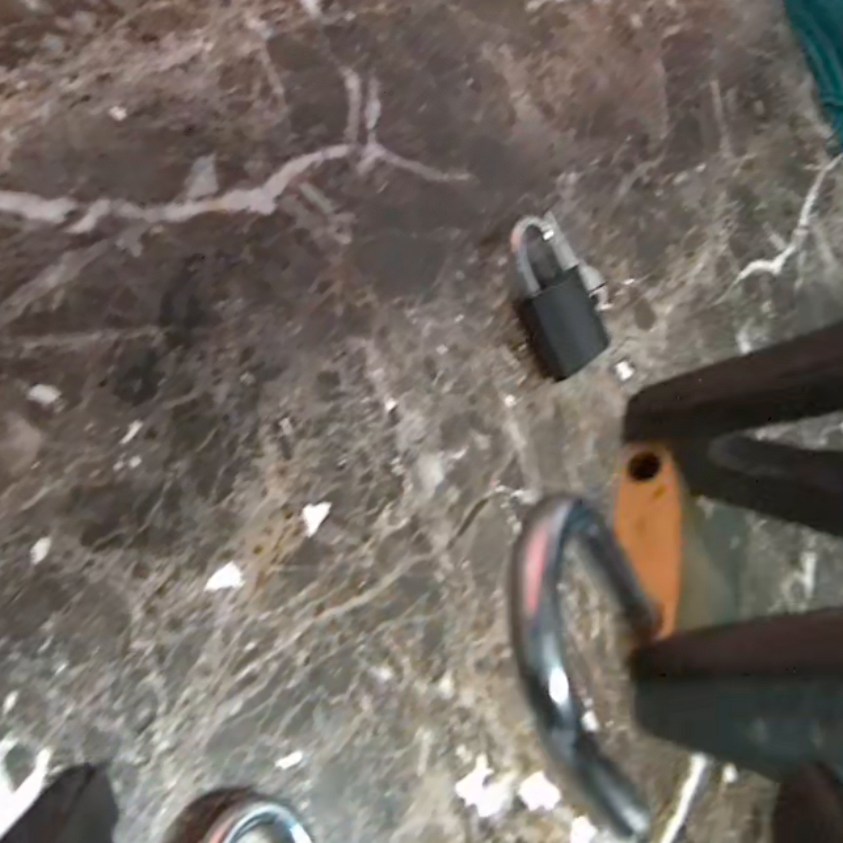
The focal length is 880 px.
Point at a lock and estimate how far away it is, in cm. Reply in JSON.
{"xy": [553, 279], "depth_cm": 30.7}
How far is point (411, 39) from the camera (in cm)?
29.3
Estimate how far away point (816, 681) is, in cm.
9.9
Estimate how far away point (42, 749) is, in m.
0.164
